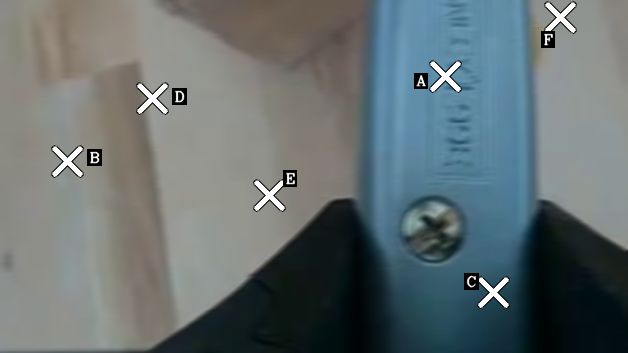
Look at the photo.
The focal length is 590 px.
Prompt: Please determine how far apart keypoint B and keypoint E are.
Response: Roughly 8.3 centimetres.

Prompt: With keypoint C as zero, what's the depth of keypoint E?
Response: Roughly 14.1 centimetres.

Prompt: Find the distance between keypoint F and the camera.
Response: Roughly 20.2 centimetres.

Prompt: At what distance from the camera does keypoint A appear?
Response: Roughly 9.0 centimetres.

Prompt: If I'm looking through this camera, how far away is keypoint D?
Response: Roughly 23.5 centimetres.

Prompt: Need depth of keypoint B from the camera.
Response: Roughly 24.2 centimetres.

